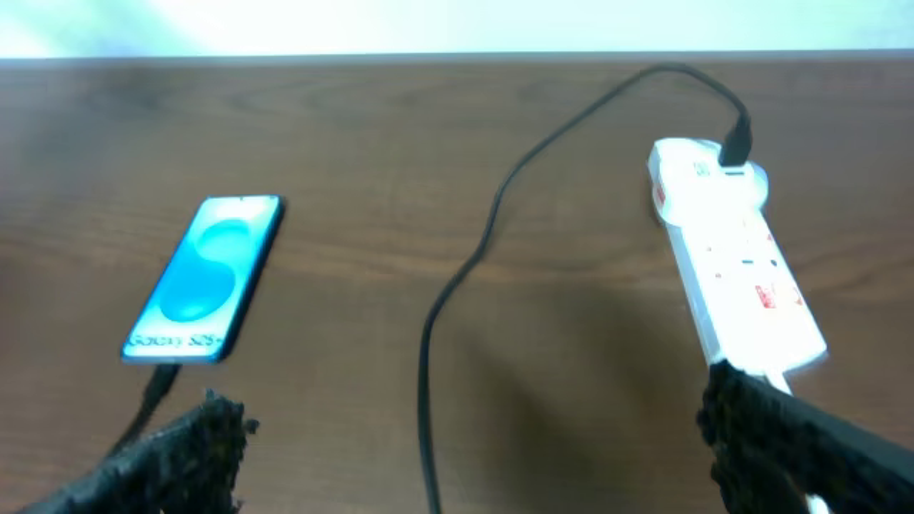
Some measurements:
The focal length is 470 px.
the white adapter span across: 7 cm
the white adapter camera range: 27 cm
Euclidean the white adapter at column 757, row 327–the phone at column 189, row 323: 37 cm
